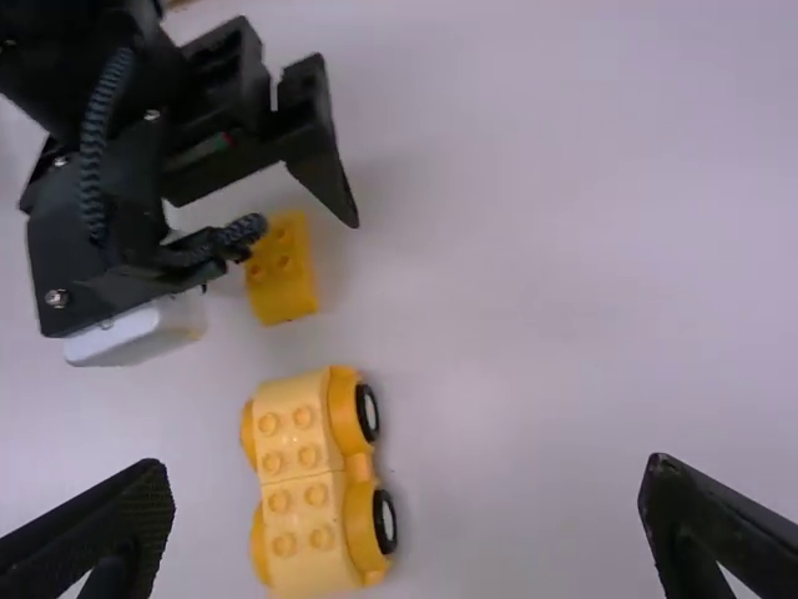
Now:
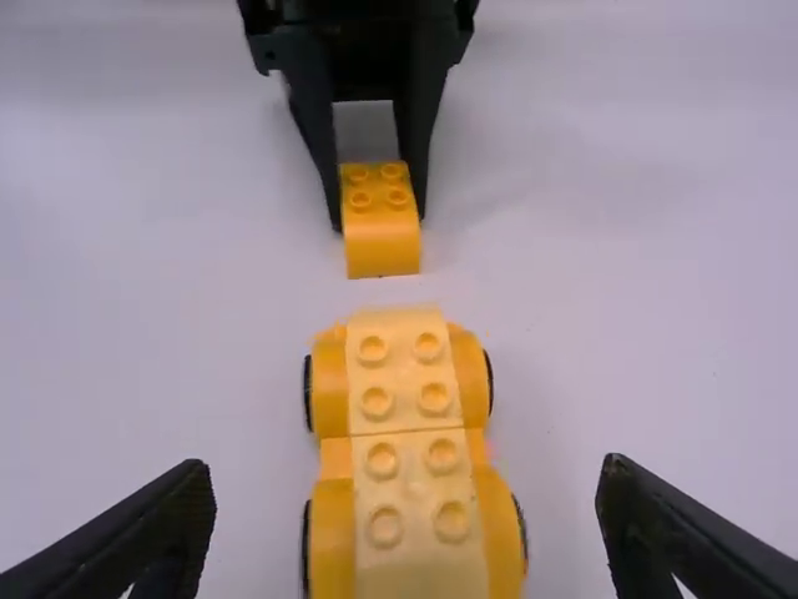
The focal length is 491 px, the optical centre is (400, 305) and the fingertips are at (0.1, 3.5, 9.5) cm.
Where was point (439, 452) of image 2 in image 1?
[314, 492]
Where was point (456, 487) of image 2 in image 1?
[324, 514]
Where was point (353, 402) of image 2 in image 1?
[259, 463]
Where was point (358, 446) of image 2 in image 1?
[265, 492]
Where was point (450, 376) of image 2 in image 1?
[319, 435]
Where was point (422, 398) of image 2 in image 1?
[299, 458]
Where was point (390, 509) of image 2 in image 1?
[285, 534]
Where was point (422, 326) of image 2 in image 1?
[299, 401]
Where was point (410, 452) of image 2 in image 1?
[296, 494]
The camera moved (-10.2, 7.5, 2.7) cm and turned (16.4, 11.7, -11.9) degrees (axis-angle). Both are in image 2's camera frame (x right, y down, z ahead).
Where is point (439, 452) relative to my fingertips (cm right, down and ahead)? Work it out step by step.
Same point in image 1: (314, 492)
Lens distortion: small
Without the rotation = (314, 492) rotated by (-16.4, -11.7, 11.9) degrees = (115, 660)
Disparity in x = 115 − 439 = -324 px
Pixels from centre = 115 − 400 = -285 px
Depth = (focal length × move right − pixels from centre × move ahead) / disparity = (491 × (-10.2) − (-285) × 2.7) / (-324) = (-5008.2 − (-769.5)) / (-324) = -4238.7 / (-324) = 13.1 cm
Right of the camera = (x − centre x) × depth / focal length = (439 − 400) × 13.1 / 491 = 1.0 cm
Down from the camera = (y − centre y) × depth / focal length = (452 − 305) × 13.1 / 491 = 3.9 cm
Offset = (right, down, depth) − fingertips = (1.0, 3.9, 13.1) − (0.1, 3.5, 9.5) = (0.9, 0.4, 3.6) cm
Is that point where the fingertips would close? no
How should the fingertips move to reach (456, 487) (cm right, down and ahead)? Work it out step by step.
Same point in image 1: (324, 514)
Lens distortion: small
Without the rotation = (324, 514) rotated by (-16.4, -11.7, 11.9) degrees = (119, 693)
Disparity in x = 119 − 456 = -337 px
Pixels from centre = 119 − 400 = -281 px
Depth = (focal length × move right − pixels from centre × move ahead) / disparity = (491 × (-10.2) − (-281) × 2.7) / (-337) = (-5008.2 − (-758.7)) / (-337) = -4249.5 / (-337) = 12.6 cm
Right of the camera = (x − centre x) × depth / focal length = (456 − 400) × 12.6 / 491 = 1.4 cm
Down from the camera = (y − centre y) × depth / focal length = (487 − 305) × 12.6 / 491 = 4.7 cm
Offset = (right, down, depth) − fingertips = (1.4, 4.7, 12.6) − (0.1, 3.5, 9.5) = (1.3, 1.2, 3.1) cm
Is that point where the fingertips would close? no
